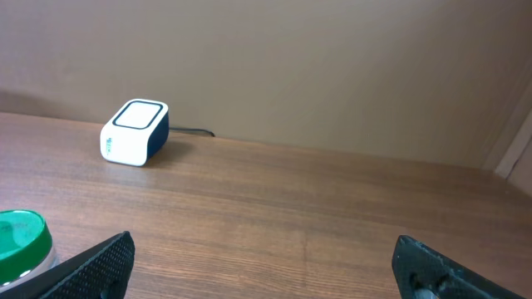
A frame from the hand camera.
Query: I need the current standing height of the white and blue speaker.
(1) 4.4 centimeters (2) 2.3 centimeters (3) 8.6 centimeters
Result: 3
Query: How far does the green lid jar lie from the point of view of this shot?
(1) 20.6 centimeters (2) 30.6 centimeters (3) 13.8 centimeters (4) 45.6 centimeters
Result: 1
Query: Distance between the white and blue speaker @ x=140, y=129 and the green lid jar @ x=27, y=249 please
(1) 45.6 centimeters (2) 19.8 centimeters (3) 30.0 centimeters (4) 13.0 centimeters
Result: 3
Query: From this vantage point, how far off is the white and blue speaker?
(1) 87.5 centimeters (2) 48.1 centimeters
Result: 2
